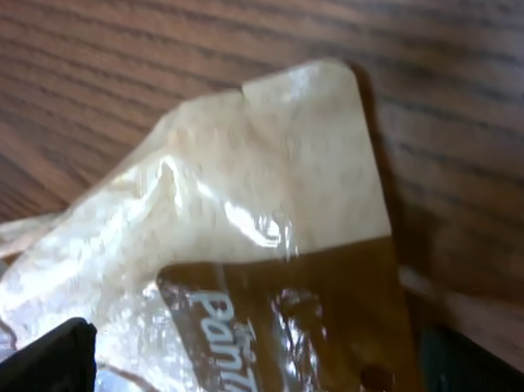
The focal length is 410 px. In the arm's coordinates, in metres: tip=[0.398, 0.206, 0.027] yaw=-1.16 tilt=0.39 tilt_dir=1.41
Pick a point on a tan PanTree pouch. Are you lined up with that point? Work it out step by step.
Tan PanTree pouch: at (217, 255)
Going straight down, the gripper lands at: (292, 299)
Gap right in the picture ≈ -0.024 m
Gap up in the picture ≈ 0.010 m
Picture right, in the arm's axes = (cos(yaw), sin(yaw)) = (cos(-1.16), sin(-1.16)) = (0.399, -0.917)
Picture up, in the arm's axes = (-sin(yaw), cos(yaw)) = (0.917, 0.399)
Move = gap right * picture right + gap up * picture up = -0.024 * (0.399, -0.917) + 0.010 * (0.917, 0.399) = (0.000, 0.026) m
New position = tip + move = (0.398, 0.206) + (0.000, 0.026) = (0.398, 0.232) m
Length of the move = sqrt(0.000^2 + 0.026^2) = 0.026 m
Lined up (within 0.02 m)? 0.026 >= 0.02, so no
